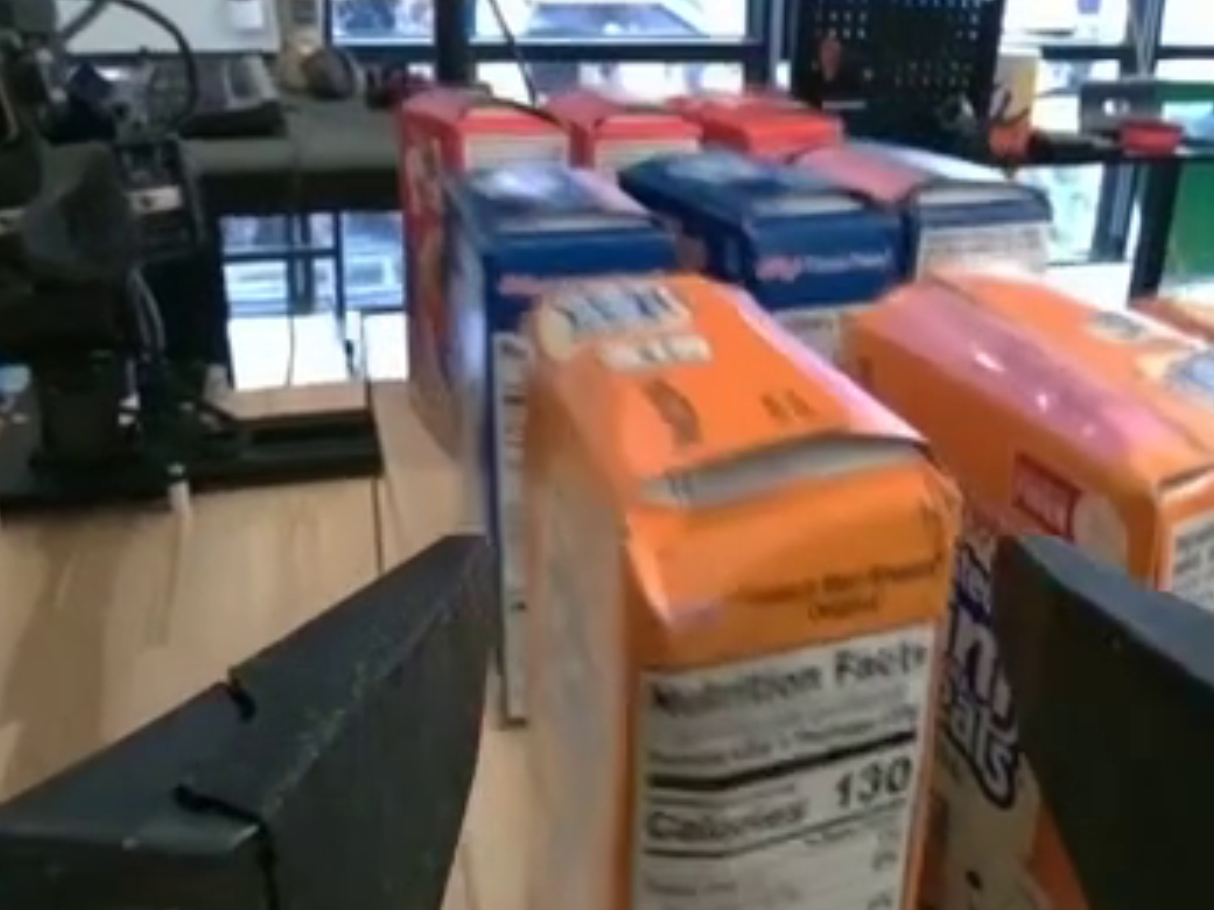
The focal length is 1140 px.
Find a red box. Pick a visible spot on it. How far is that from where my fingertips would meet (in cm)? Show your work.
Where the fingertips would meet: at (754, 577), depth ≈ 10.9 cm
Red box: at (620, 131), depth ≈ 38.5 cm
Forward = object depth − fingertip depth = 38.5 − 10.9 = 27.6 cm
Right of the fingertips ≈ -1.9 cm
Down from the fingertips ≈ -10.4 cm
Distance = √(forward² + right² + down²) = √(27.6² + (-1.9)² + (-10.4)²) = 29.6 cm
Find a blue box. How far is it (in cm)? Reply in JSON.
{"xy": [544, 225], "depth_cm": 24.1}
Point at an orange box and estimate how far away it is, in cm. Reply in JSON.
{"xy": [746, 516], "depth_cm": 11.1}
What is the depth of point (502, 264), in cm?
23.5
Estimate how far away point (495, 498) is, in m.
0.26
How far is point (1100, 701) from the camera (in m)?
0.08
